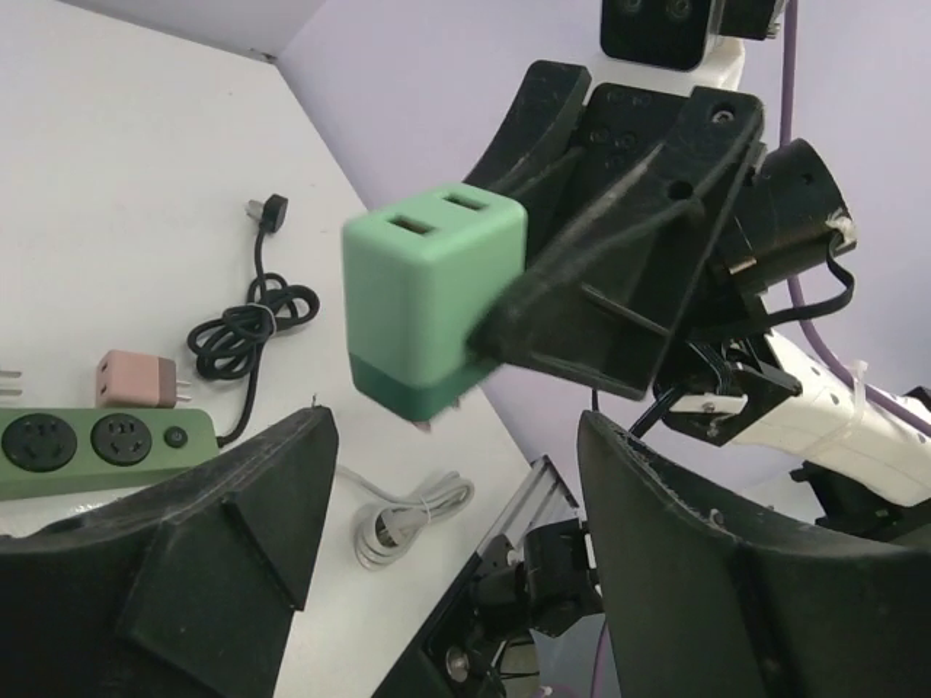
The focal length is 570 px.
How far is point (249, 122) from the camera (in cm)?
70.5
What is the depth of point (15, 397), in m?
0.355
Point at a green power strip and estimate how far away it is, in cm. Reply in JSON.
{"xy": [56, 451], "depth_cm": 33.0}
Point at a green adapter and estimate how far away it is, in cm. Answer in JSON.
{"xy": [428, 261], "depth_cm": 11.3}
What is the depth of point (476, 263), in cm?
12.4
